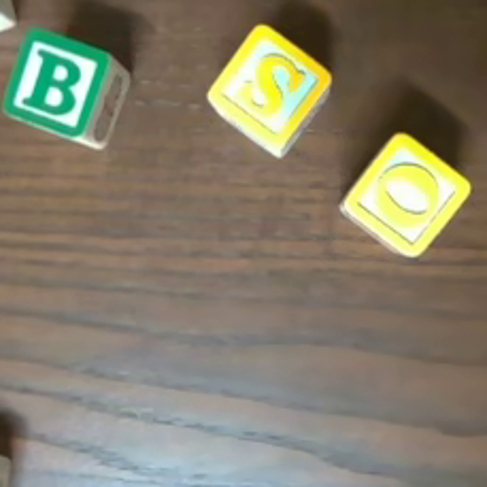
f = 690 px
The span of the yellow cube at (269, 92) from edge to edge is 0.031 m.
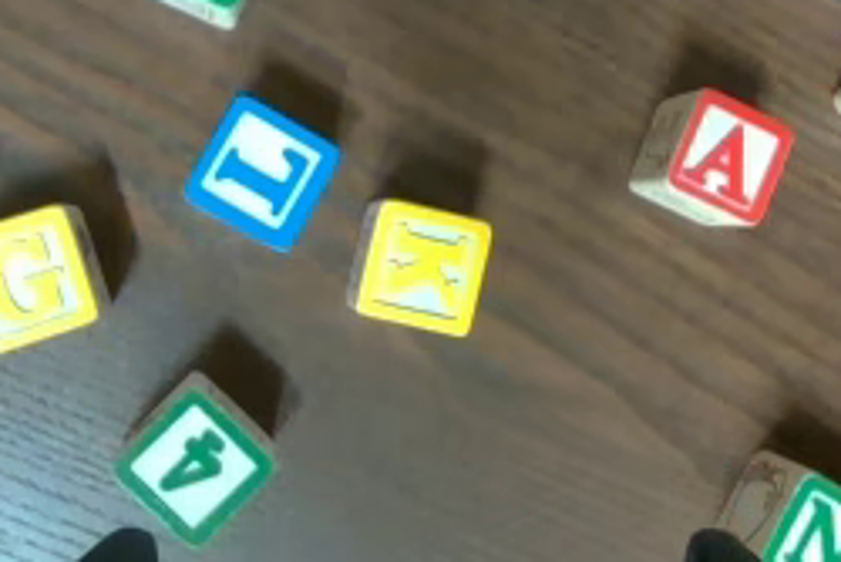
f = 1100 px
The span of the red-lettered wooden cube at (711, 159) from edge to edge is 0.036 m.
